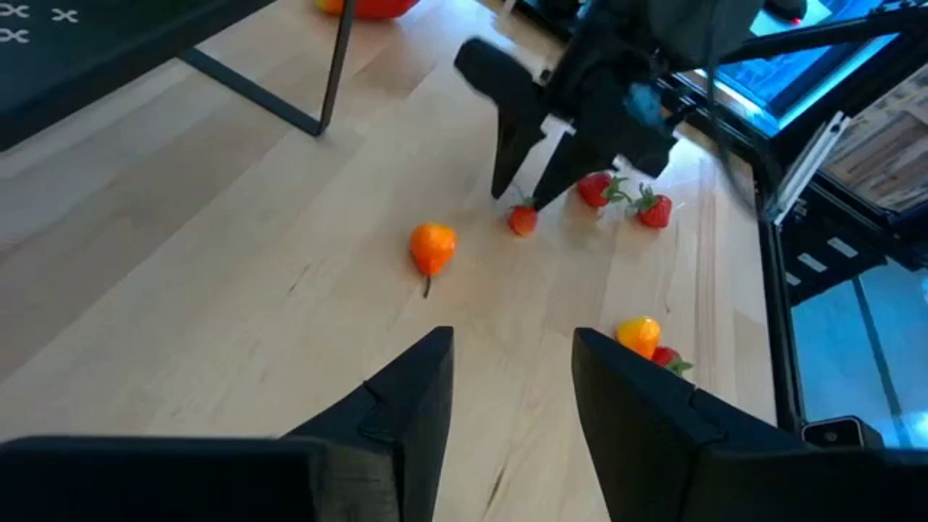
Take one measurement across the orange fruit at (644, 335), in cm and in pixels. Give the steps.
True span ≈ 3.1 cm
Opposite edges: (621, 324), (658, 343)
Span in pixels = √((658 - 621)² + (343 - 324)²) = 42 px
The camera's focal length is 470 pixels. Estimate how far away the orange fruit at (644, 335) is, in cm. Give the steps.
Distance = focal length × true span / span in pixels = 470 × 3.1 / 42 = 34.7 cm
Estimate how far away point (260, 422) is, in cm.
24.2
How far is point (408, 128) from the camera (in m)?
0.407
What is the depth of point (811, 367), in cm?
188.6
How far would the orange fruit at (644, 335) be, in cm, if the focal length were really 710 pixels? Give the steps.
Distance = focal length × true span / span in pixels = 710 × 3.1 / 42 = 52.4 cm
